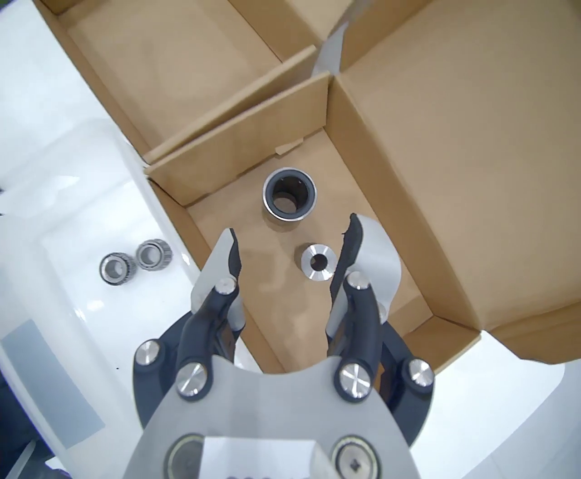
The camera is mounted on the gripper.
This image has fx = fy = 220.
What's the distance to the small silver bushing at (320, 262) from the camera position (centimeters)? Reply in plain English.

The range from the camera to the small silver bushing at (320, 262) is 22.2 cm.

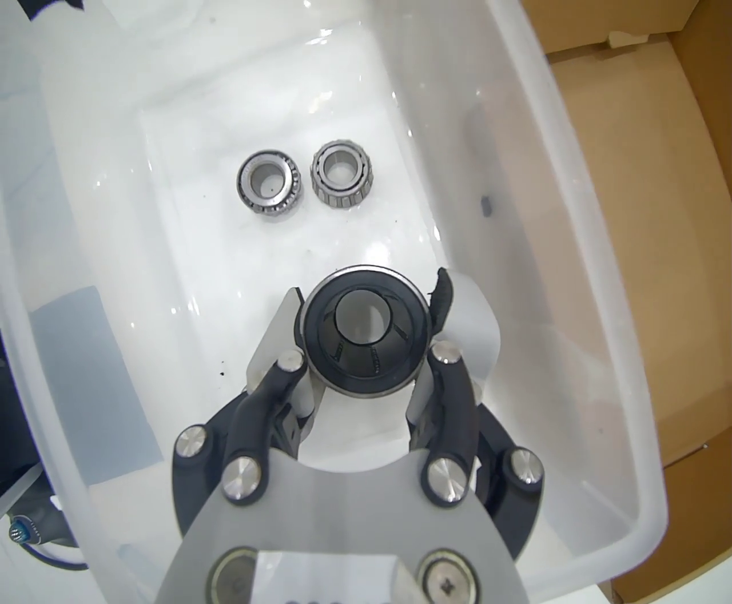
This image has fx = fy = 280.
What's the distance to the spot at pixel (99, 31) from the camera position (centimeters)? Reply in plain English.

The range from the camera to the spot at pixel (99, 31) is 12.2 cm.

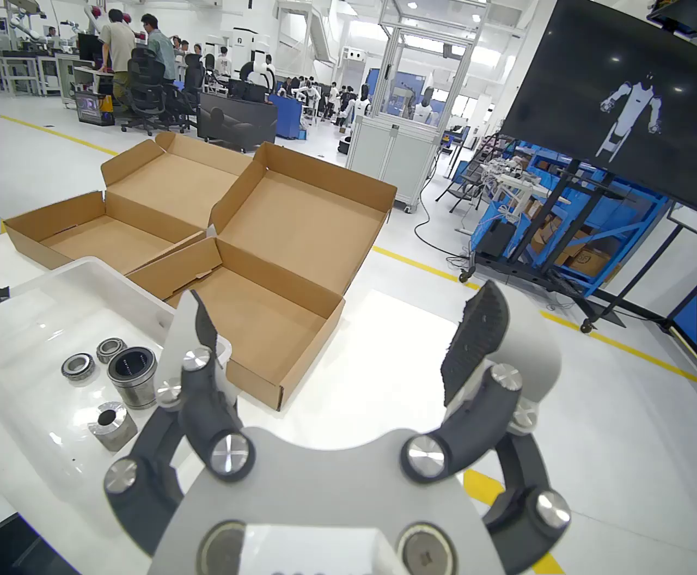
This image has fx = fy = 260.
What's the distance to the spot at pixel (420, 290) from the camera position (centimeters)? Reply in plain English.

The range from the camera to the spot at pixel (420, 290) is 175.3 cm.

